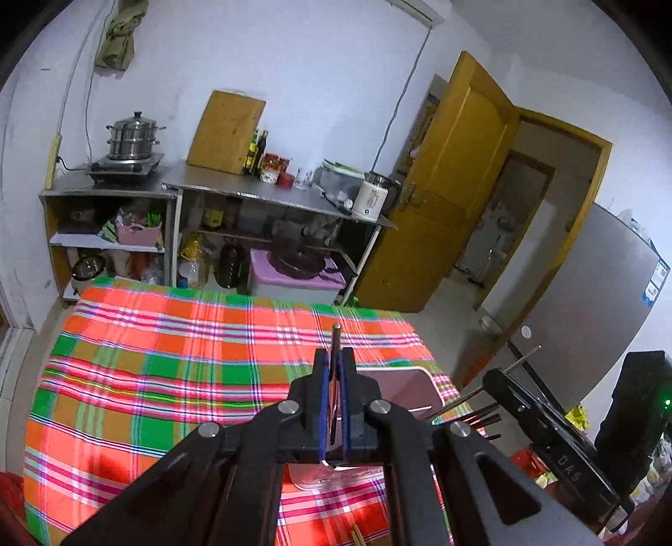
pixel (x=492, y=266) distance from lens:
3.5 m
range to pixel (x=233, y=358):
0.4 m
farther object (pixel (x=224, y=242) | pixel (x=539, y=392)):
Pixel (x=224, y=242)
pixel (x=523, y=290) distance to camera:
2.3 m
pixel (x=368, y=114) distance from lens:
1.3 m
